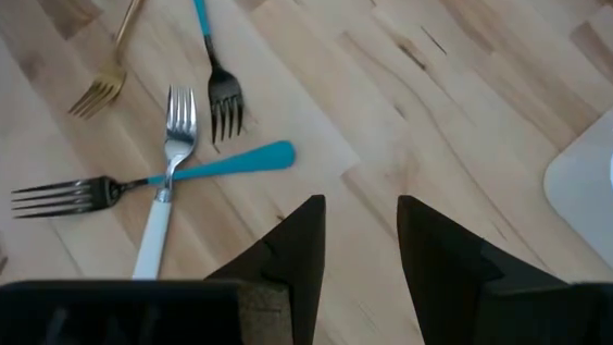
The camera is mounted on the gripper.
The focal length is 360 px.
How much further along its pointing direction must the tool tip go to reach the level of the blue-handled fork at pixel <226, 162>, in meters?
0.151 meters
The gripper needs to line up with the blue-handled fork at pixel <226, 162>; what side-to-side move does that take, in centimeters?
8.9 centimeters left
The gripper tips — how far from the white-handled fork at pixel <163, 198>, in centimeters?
20.3 centimeters
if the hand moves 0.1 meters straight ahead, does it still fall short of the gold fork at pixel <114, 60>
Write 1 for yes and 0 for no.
1
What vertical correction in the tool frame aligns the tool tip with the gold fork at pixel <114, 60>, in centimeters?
2.4 centimeters up
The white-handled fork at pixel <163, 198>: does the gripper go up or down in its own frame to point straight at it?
down
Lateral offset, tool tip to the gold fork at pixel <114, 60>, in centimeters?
18.9 centimeters left
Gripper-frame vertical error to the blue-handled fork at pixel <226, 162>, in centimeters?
4.6 centimeters down
